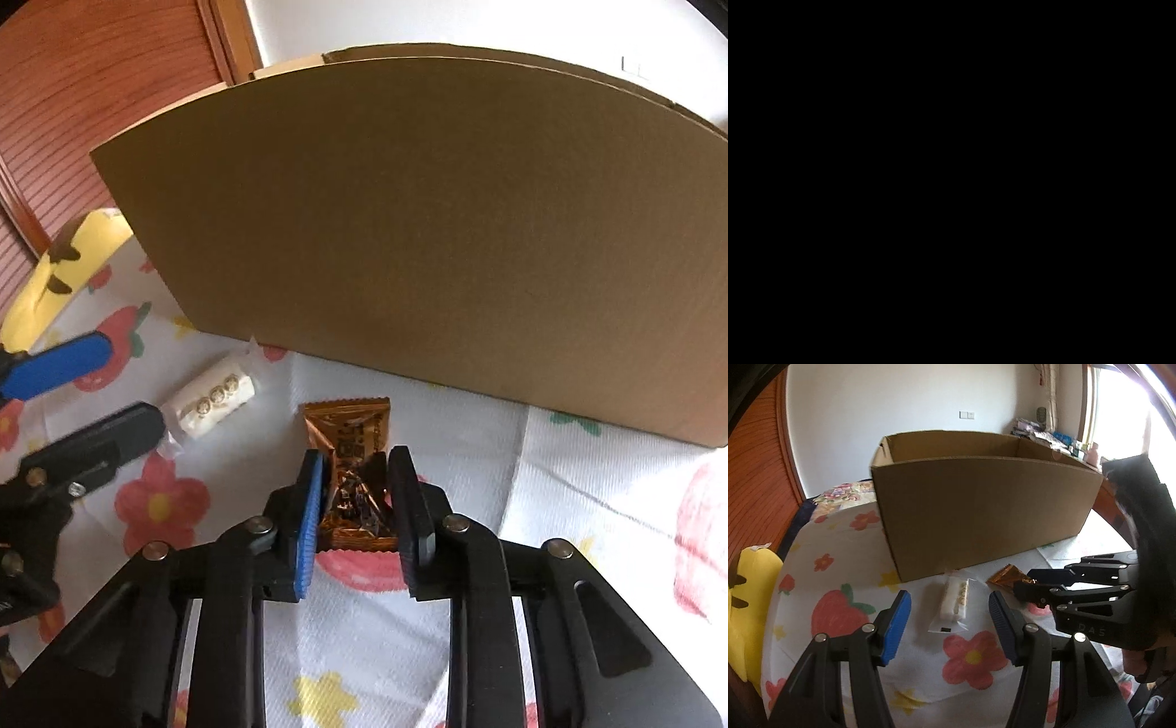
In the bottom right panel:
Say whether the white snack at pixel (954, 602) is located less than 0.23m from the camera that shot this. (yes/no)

Yes.

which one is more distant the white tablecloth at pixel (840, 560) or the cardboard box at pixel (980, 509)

The white tablecloth.

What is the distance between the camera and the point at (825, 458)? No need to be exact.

122cm.

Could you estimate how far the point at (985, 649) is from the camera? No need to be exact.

12cm.

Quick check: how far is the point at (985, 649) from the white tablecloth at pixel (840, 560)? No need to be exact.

20cm.

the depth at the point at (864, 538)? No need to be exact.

22cm.

